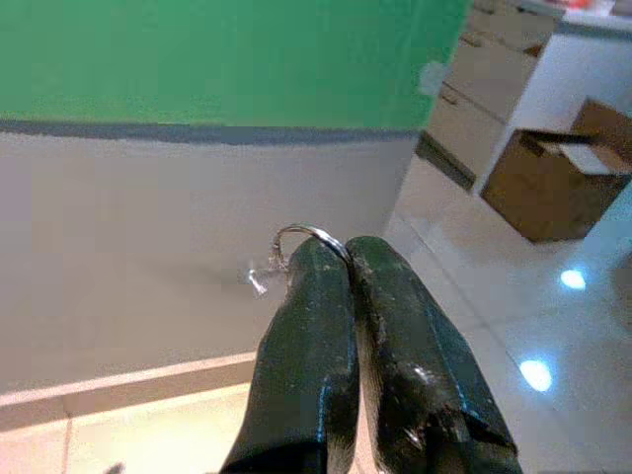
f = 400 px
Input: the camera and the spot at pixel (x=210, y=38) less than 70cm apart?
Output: Yes.
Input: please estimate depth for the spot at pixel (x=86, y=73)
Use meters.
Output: 0.392m.
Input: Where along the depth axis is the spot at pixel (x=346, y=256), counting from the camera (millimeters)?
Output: 86mm.
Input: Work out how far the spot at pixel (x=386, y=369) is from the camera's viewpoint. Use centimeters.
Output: 6.0cm.
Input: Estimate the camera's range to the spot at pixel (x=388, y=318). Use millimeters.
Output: 66mm.
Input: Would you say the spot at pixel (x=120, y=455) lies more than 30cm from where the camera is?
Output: Yes.
